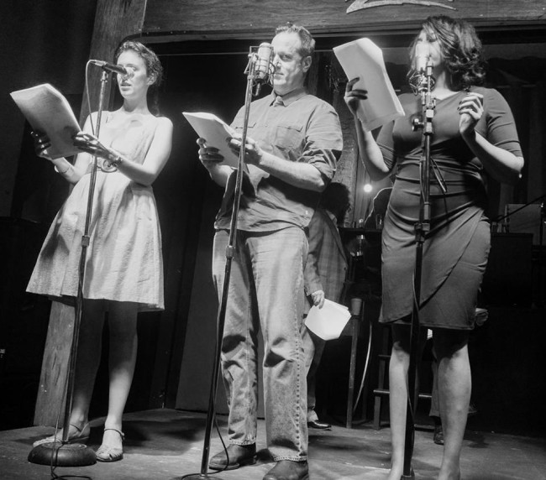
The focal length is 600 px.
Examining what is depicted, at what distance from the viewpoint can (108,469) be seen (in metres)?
2.04

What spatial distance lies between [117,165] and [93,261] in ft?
1.26

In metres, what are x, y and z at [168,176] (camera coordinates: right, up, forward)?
(-0.66, 0.40, 3.79)

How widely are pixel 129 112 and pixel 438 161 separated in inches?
53.0

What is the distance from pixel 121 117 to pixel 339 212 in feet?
5.59

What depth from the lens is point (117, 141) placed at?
8.14 feet

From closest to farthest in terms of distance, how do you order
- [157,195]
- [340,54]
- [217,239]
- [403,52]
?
[340,54] < [217,239] < [157,195] < [403,52]

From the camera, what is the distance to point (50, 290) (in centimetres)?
235

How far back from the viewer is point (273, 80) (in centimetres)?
231

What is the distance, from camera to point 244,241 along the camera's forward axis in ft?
7.28

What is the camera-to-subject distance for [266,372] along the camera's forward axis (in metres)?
2.05

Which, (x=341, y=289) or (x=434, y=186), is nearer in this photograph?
(x=434, y=186)

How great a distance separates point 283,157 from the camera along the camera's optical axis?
7.28 feet

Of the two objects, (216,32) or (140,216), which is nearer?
(140,216)

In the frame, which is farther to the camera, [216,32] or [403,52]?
[403,52]

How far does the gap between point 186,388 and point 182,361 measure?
0.60ft

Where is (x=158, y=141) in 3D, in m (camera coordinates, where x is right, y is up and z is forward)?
(-0.47, 0.41, 2.47)

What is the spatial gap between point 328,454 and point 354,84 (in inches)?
65.1

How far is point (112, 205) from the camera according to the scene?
2.37 meters

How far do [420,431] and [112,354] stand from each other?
2.48 m

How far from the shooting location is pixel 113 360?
7.70 ft

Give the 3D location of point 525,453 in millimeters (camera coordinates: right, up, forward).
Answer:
(1387, -1174, 3289)

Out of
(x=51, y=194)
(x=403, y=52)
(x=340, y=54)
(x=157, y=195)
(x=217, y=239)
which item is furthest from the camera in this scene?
(x=403, y=52)
